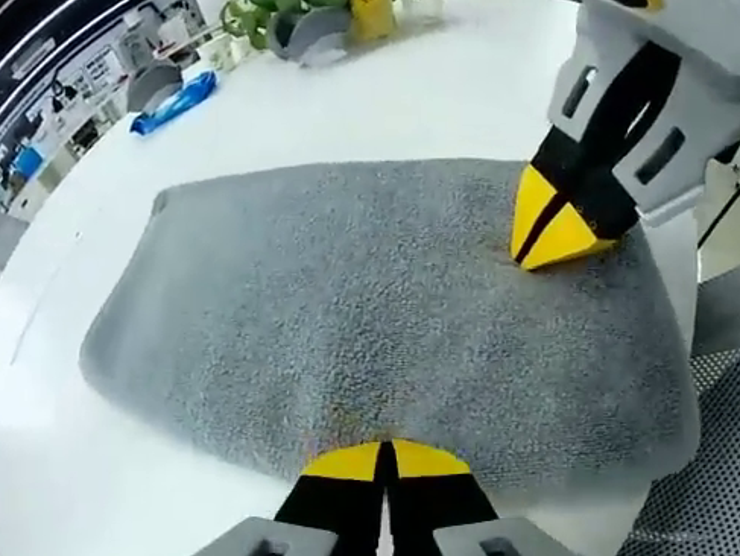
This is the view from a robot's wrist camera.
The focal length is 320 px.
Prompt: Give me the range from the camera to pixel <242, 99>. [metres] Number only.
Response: 0.371

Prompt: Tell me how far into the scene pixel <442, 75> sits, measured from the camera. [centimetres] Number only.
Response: 29.4

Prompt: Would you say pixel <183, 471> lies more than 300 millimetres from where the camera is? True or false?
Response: False

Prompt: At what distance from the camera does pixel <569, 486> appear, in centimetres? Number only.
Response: 8.7

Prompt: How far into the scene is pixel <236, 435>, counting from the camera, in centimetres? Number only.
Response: 12.6

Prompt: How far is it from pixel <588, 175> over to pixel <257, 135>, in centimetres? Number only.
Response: 29.1

